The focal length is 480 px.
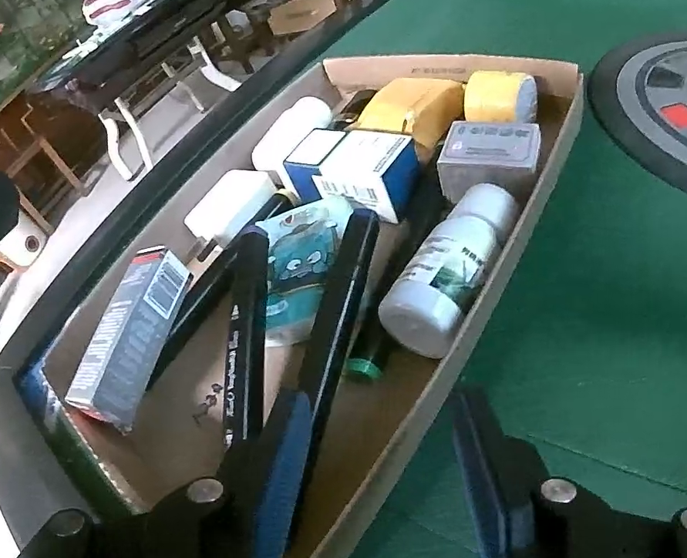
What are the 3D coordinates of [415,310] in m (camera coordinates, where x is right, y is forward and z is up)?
(0.025, 0.167, -0.011)

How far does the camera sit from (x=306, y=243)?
22.3 cm

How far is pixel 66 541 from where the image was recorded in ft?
0.206

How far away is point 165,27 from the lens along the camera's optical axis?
1.358m

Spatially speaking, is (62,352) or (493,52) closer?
(62,352)

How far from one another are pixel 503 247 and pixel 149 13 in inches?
62.35

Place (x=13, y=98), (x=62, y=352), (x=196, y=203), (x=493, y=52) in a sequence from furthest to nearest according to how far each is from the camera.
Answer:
(x=13, y=98) > (x=493, y=52) > (x=196, y=203) > (x=62, y=352)

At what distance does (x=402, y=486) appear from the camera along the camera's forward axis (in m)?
0.163

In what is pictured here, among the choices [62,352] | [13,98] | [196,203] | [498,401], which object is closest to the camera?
[498,401]

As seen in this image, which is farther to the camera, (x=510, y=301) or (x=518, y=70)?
(x=518, y=70)

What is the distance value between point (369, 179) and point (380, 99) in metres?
0.084

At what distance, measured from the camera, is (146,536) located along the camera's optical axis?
0.065 meters

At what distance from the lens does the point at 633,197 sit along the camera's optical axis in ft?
0.666

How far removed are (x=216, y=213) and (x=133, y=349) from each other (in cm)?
10.1

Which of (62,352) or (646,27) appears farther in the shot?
(646,27)

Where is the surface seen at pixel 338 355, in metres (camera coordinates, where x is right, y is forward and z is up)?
(-0.002, 0.181, -0.029)

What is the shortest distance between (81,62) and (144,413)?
144.1 cm

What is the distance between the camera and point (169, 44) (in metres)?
1.392

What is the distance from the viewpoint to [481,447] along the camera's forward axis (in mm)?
89

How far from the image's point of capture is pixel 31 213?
6.588 feet

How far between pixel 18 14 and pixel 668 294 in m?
2.994

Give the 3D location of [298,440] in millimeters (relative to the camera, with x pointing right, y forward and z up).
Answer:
(-11, 103, -36)

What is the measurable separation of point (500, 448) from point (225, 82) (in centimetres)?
196.1
